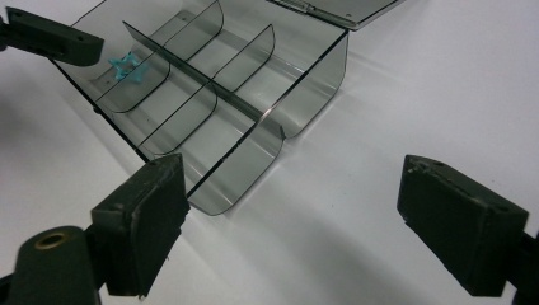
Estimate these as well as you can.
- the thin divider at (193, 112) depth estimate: 18.3 centimeters
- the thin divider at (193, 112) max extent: 5.7 centimeters
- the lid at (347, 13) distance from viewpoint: 16.4 centimeters
